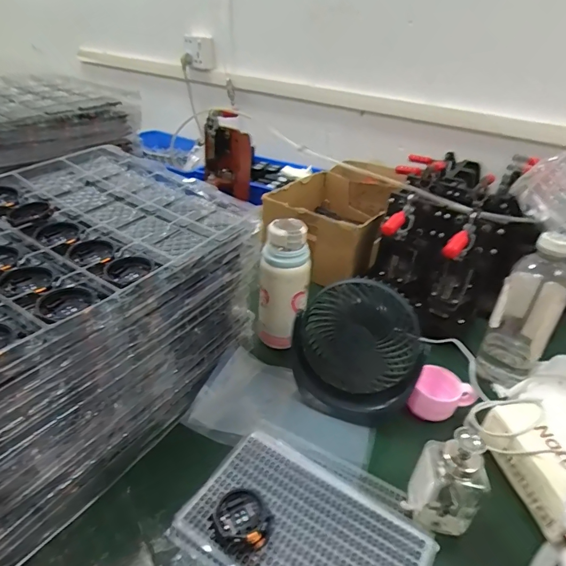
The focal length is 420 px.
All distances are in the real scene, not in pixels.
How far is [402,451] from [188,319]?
1.046 ft

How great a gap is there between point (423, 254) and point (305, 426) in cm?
38.7

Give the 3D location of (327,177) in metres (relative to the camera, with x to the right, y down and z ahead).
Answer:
(0.106, -0.251, 0.990)

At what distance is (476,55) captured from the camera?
103.1cm

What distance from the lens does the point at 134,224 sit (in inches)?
20.17

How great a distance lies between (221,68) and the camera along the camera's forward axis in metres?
1.336

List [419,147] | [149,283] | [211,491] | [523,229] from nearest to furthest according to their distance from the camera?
1. [149,283]
2. [211,491]
3. [523,229]
4. [419,147]

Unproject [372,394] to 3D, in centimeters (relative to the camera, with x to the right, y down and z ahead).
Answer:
(11.6, 14.4, 53.8)

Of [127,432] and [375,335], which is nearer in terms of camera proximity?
[127,432]

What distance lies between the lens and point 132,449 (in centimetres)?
47.3

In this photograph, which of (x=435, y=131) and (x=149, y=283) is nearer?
(x=149, y=283)

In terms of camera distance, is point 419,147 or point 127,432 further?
point 419,147

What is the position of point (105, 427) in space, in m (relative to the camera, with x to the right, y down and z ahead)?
(-0.182, 0.149, 0.426)

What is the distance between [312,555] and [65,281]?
1.166 ft

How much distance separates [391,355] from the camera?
506 mm

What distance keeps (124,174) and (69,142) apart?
306mm

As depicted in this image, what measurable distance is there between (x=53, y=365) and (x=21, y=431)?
0.058 m

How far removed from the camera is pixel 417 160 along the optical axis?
0.995 m

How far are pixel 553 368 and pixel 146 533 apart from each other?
23.09 inches

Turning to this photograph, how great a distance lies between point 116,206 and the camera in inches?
21.09

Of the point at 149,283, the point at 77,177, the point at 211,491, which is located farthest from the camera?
the point at 77,177

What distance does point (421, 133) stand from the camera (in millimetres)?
1111

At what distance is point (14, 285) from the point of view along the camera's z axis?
0.400 m
